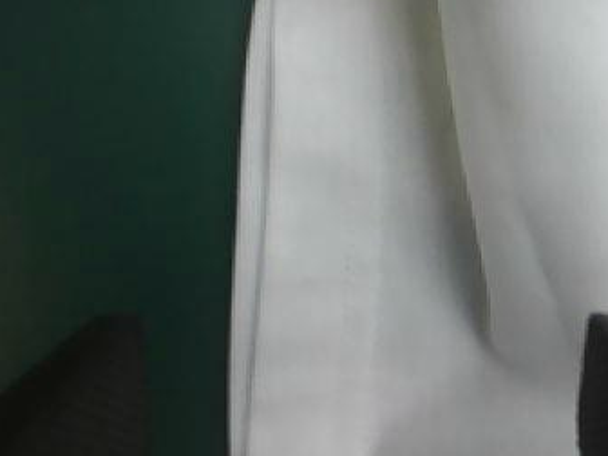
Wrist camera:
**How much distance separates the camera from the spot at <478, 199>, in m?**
0.16 metres

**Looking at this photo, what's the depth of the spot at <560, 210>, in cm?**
15 centimetres

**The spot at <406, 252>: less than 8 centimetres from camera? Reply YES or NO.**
NO

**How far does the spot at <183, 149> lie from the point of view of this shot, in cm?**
17 centimetres

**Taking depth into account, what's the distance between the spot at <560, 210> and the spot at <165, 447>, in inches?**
3 inches

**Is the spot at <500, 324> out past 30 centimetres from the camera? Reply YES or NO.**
NO

